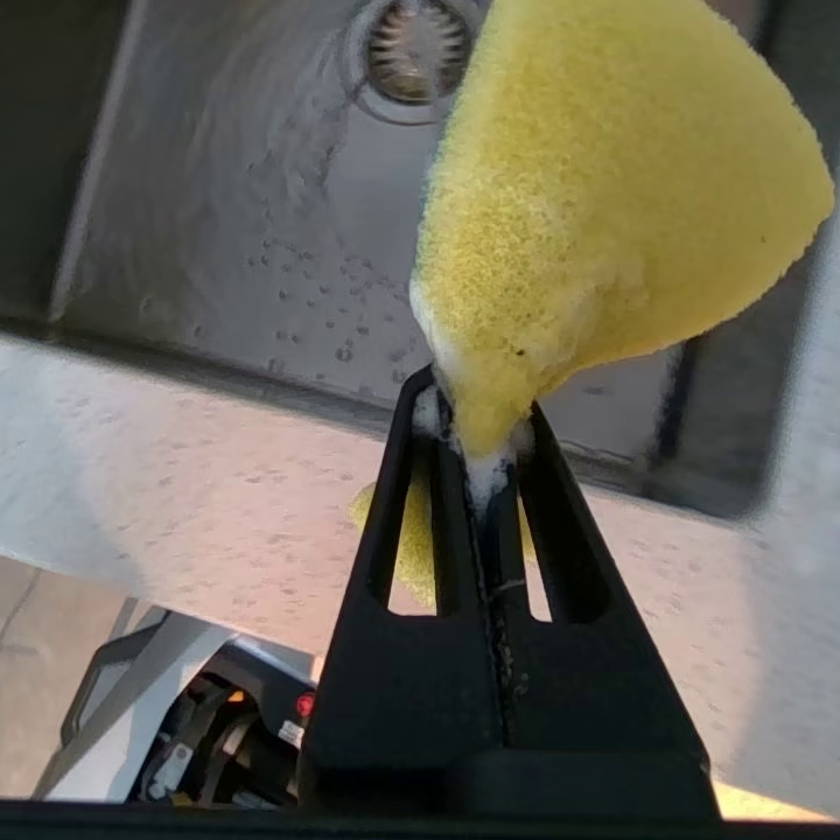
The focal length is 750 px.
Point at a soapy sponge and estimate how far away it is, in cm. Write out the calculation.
Pixel: (601, 198)
Edges: (414, 312), (754, 51)
Size in the image = sqrt((754 - 414)^2 + (312 - 51)^2) = 429 px
Physical size ≈ 5.8 cm
Depth = focal length * physical size / size in the image = 750 * 5.8 / 429 = 10.1 cm
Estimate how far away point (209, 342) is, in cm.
58.0
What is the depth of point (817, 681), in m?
0.297
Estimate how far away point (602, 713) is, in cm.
7.0
